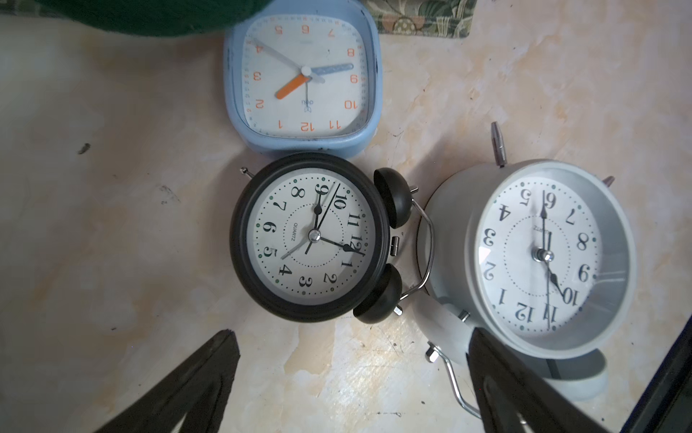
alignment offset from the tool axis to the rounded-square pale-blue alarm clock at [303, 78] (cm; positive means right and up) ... -2.8, 8.7
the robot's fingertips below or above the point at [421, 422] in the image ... above
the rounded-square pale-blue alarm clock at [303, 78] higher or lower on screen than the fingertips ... higher
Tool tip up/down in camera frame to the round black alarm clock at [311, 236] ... up
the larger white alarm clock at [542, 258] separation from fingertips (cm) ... 12.3
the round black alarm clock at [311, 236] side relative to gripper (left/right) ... left
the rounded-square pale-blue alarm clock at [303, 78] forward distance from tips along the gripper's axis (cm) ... 10.3
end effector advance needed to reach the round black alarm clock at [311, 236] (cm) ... 4.8
